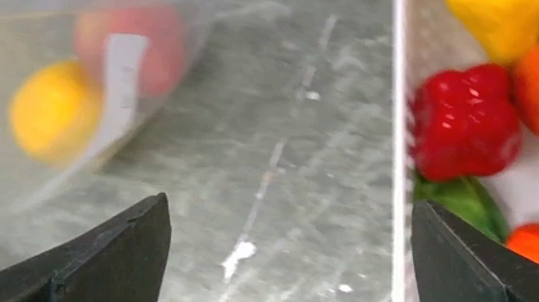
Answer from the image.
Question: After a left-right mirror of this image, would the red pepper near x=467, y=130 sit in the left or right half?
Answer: Left

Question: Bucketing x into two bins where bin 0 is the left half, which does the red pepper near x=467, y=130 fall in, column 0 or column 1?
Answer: Column 1

